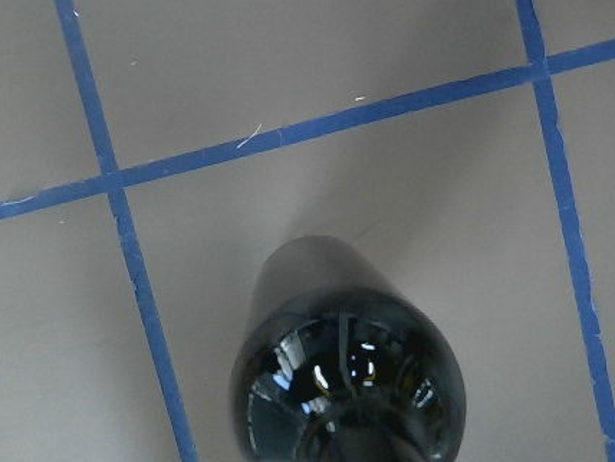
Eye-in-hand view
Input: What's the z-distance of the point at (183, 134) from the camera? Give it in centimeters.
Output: 37.5
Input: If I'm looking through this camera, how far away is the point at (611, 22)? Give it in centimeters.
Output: 34.9
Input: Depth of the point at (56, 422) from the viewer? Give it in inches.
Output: 15.6
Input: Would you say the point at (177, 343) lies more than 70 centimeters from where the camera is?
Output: No.
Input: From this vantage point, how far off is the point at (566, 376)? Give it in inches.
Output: 14.4
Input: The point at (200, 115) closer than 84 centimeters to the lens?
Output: Yes.
